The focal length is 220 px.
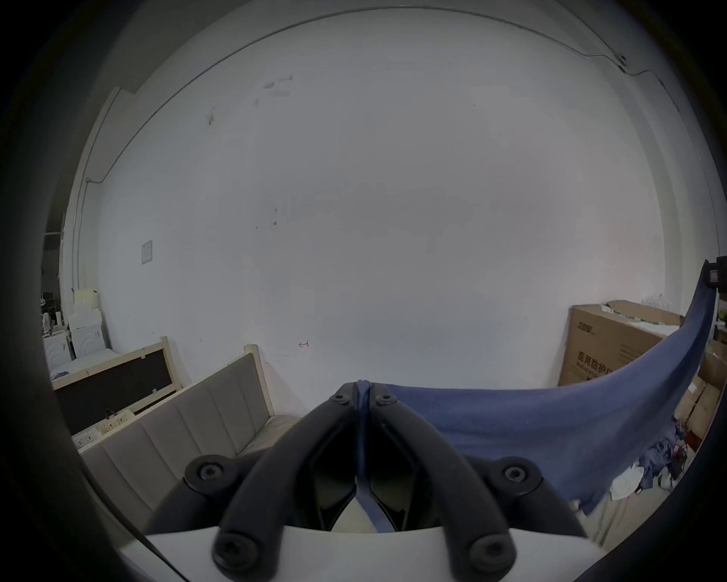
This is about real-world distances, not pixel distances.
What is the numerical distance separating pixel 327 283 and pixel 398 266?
28.9 centimetres

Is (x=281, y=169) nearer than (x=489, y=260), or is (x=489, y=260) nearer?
(x=489, y=260)

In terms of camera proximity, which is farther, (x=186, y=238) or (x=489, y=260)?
(x=186, y=238)

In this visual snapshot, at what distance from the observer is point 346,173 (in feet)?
2.604

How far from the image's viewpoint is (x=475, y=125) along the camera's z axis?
0.670 m

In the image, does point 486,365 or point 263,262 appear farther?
point 263,262

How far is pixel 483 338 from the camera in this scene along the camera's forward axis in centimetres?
78.2

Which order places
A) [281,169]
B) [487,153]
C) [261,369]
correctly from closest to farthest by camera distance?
[487,153]
[281,169]
[261,369]

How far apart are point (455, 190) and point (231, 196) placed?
3.447 feet

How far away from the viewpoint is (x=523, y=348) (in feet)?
2.478

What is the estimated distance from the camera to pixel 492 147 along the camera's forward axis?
26.52 inches

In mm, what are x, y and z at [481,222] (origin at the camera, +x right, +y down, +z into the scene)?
(455, -271, 732)

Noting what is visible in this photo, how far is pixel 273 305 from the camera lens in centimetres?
91.2

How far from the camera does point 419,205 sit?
765 millimetres

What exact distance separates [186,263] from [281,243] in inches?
27.80

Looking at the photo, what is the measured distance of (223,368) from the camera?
27.99 inches

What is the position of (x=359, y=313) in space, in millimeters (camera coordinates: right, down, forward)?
(-20, 88, 853)

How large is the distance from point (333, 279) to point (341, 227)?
0.208 m

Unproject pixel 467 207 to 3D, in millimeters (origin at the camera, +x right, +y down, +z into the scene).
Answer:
(400, -329, 734)

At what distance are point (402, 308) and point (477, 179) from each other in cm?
61.0

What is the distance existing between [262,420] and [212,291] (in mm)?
715

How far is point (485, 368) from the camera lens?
79.2 cm

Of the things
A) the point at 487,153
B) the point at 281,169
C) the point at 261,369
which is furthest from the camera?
the point at 261,369
